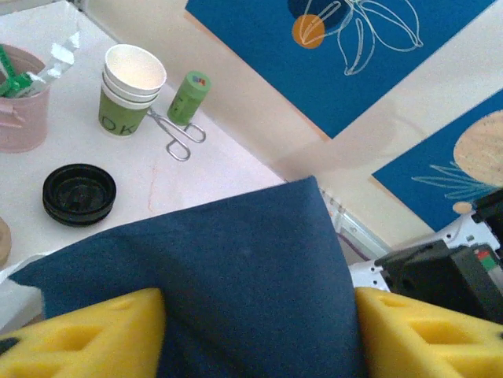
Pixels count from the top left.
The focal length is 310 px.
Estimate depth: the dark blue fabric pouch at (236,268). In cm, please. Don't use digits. Eight centimetres
